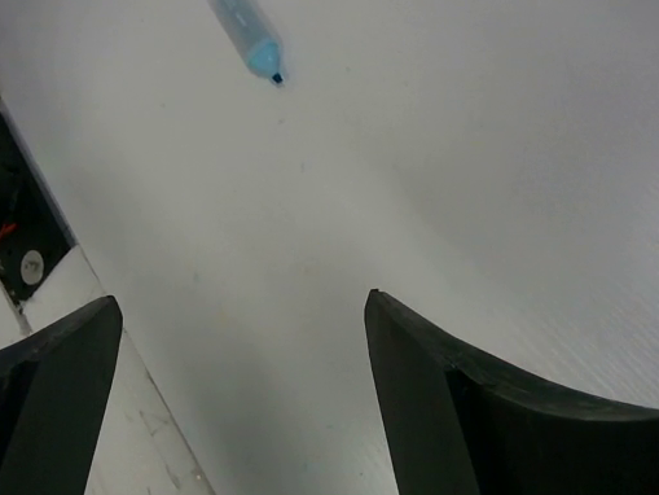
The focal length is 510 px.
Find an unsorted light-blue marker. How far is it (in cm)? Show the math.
Position in the image: (255, 40)
Opposite edges: (232, 39), (266, 18)
Size in the image = sqrt((266 - 232)^2 + (39 - 18)^2) = 40 px
Physical size ≈ 2.7 cm
Distance = focal length * physical size / size in the image = 510 * 2.7 / 40 = 34.4 cm
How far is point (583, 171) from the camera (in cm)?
23.9
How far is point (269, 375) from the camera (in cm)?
31.4
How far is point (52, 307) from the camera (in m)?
0.426
